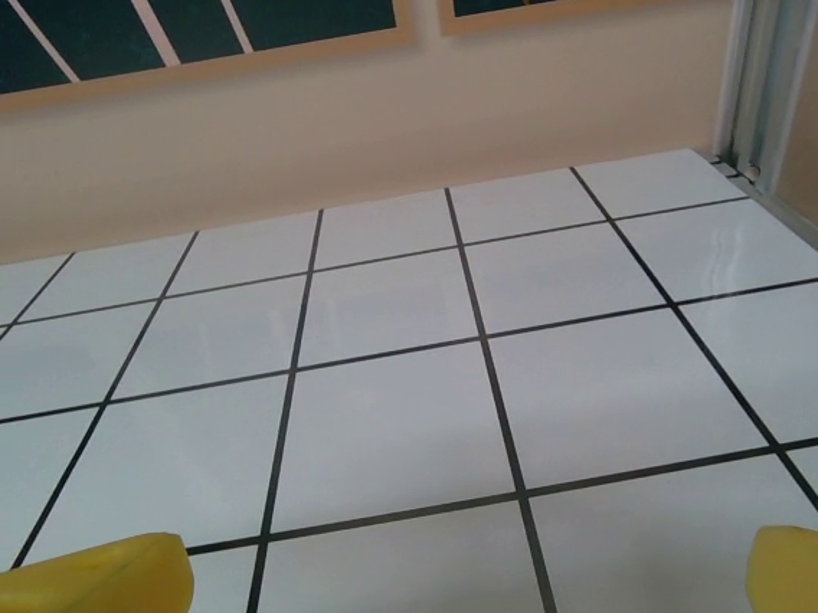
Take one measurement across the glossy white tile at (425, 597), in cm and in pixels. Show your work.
True size ~ 9.5 cm
Edge pixels: (261, 597), (537, 597)
Apparent size = 537 - 261 = 276 px
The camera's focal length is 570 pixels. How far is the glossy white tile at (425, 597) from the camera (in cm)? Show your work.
Depth = focal length * true size / apparent size = 570 * 9.5 / 276 = 19.6 cm
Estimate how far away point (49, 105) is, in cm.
41.5
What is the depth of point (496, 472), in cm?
22.6
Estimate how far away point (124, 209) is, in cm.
46.5
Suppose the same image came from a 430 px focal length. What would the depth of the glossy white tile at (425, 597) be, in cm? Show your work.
Depth = focal length * true size / apparent size = 430 * 9.5 / 276 = 14.8 cm
